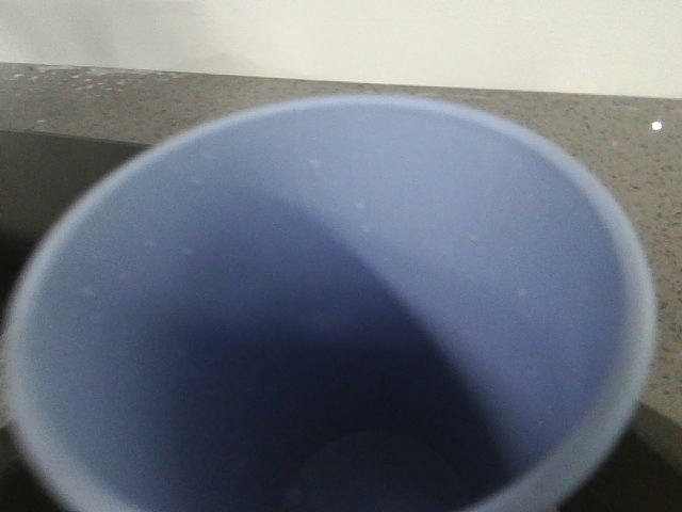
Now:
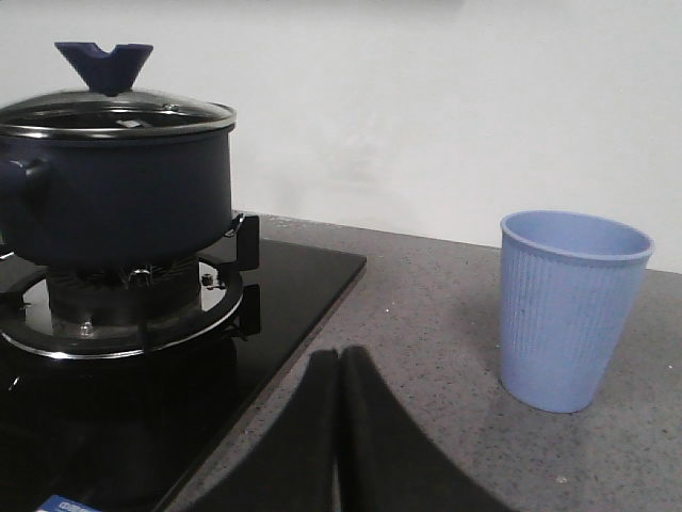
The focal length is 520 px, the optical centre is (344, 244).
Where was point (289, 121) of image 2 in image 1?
out of view
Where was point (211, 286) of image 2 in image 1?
out of view
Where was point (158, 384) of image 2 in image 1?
out of view
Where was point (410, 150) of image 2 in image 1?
out of view
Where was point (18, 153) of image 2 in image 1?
out of view
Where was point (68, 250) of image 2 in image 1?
out of view
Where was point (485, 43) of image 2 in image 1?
out of view
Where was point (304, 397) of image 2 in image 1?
on the gripper
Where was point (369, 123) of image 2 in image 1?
out of view
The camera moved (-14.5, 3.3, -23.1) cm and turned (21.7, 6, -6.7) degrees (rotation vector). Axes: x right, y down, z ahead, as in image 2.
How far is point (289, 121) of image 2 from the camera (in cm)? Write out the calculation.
In image 1: out of view, so can't triangulate
Depth by eye ≈ 61.6 cm
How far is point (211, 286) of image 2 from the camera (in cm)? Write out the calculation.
In image 1: out of view, so can't triangulate
Depth by eye ≈ 42.8 cm
